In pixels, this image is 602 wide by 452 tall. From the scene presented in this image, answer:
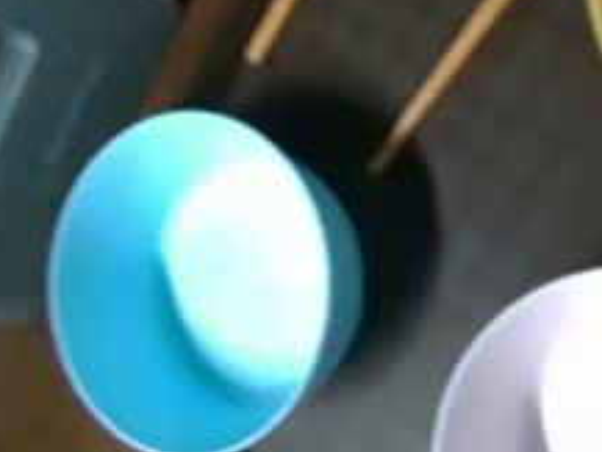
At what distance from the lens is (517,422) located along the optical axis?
0.28 m

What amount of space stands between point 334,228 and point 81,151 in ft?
0.45

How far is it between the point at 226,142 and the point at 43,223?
104mm

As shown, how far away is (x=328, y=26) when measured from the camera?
13.57 inches

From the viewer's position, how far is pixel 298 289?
1.117 ft

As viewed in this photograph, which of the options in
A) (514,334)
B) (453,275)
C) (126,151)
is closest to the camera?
(514,334)

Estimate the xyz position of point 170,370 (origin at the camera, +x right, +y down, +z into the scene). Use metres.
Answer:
(-0.049, 0.056, 0.359)

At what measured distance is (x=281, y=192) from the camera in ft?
1.12

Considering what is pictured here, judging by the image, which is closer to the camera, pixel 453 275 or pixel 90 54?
pixel 453 275

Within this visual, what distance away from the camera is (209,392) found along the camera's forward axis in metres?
0.35

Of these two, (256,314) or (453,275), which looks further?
(256,314)

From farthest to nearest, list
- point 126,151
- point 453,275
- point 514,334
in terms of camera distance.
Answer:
point 126,151 > point 453,275 > point 514,334

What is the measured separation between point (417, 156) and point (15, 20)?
150 millimetres

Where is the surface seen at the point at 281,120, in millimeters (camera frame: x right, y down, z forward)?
(-6, -41, 353)

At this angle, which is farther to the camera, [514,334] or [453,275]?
[453,275]

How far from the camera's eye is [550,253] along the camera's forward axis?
0.29m

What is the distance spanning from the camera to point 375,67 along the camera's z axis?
333mm

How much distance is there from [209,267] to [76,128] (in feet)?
0.26

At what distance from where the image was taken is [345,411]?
1.093 ft

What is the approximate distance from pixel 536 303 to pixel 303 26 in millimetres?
155

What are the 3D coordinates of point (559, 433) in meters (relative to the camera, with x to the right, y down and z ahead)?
(0.084, 0.068, 0.284)

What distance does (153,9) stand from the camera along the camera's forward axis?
37.4 cm

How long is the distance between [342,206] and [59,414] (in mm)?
167
